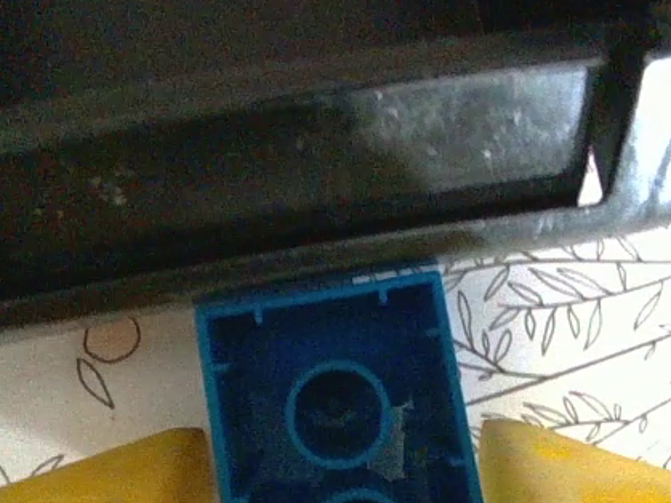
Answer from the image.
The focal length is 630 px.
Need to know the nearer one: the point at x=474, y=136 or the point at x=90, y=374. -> point at x=474, y=136
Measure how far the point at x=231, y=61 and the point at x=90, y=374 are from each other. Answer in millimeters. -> 56
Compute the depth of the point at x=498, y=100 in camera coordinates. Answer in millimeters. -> 63
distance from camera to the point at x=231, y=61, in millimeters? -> 105
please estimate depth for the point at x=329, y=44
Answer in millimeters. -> 106
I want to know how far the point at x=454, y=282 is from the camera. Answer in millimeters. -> 104
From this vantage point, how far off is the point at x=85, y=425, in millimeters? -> 99
